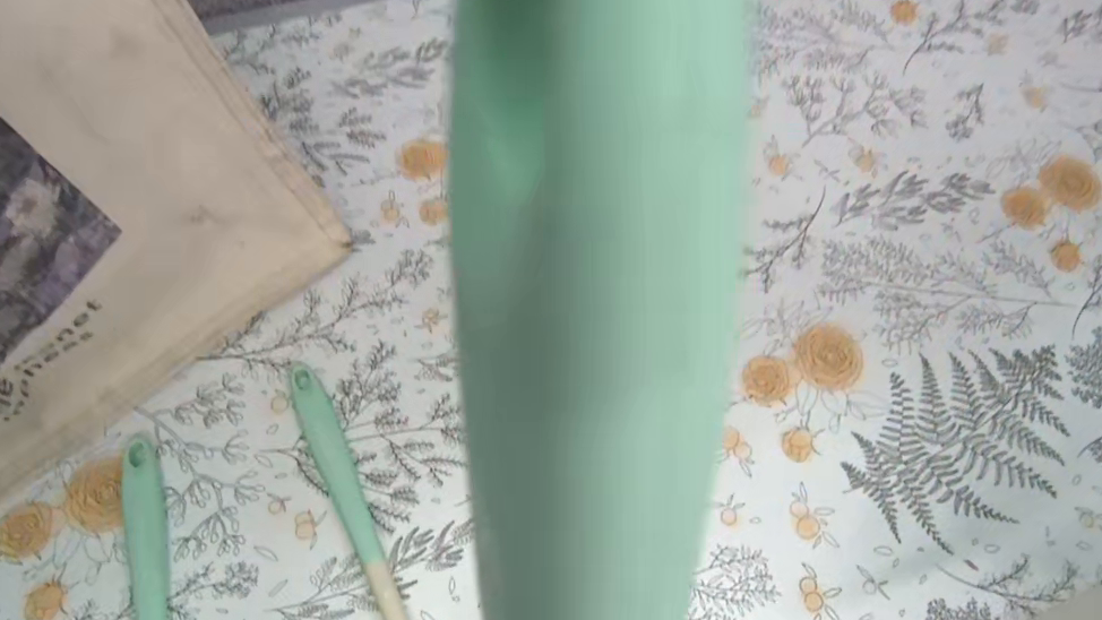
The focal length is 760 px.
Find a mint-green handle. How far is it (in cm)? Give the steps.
Position in the image: (312, 405)
Edge pixels: (299, 365), (369, 562)
Size in the image = √((369 - 299)² + (562 - 365)²) = 209 px
Real size ≈ 11.6 cm
Distance from the camera = focal length · real size / size in the image = 760 · 11.6 / 209 = 42.2 cm
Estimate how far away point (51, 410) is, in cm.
39.6
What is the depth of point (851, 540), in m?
0.411
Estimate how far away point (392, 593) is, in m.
0.380
